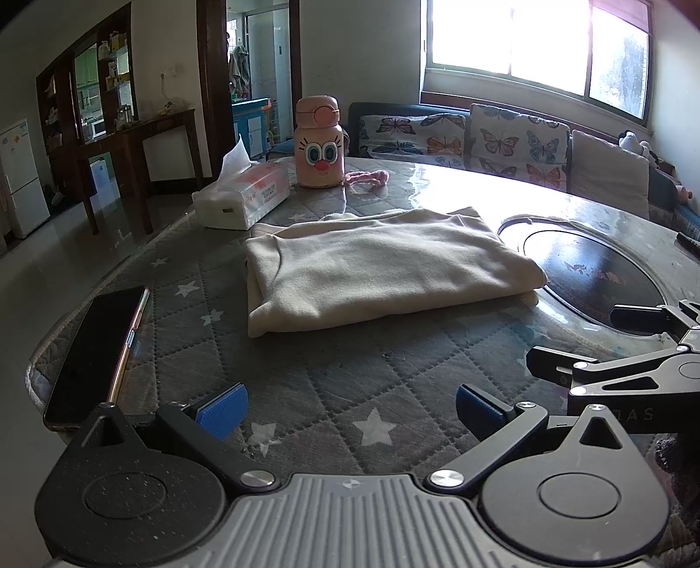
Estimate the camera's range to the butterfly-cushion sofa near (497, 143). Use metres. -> About 1.528 m
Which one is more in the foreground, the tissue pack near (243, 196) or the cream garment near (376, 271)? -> The cream garment
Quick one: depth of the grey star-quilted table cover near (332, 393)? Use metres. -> About 0.204 m
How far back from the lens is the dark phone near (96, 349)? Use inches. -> About 8.3 in
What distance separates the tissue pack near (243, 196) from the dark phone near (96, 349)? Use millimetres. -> About 241 mm
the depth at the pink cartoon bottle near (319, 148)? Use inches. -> About 17.9 in
